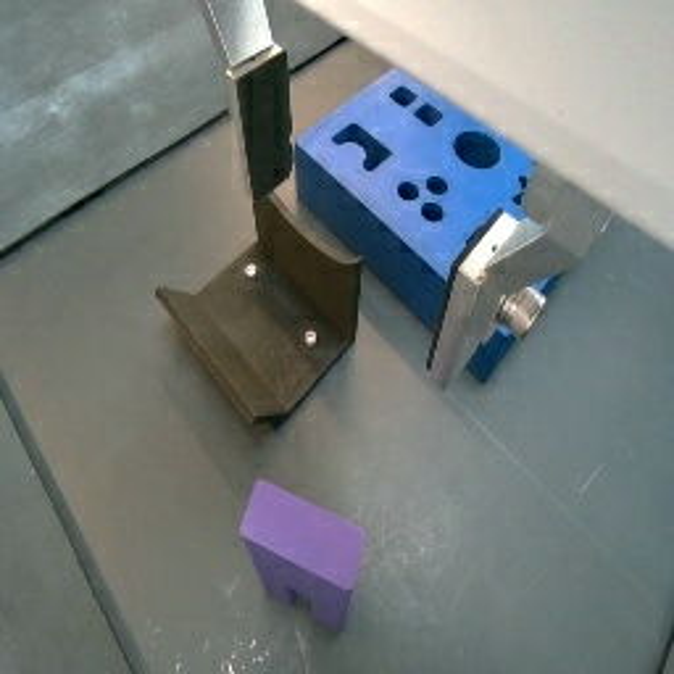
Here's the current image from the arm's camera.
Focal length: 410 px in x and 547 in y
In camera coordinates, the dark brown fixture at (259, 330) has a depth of 33.7 cm.
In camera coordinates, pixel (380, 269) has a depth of 36.4 cm.
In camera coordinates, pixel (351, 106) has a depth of 40.4 cm.
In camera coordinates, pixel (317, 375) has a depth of 32.0 cm.
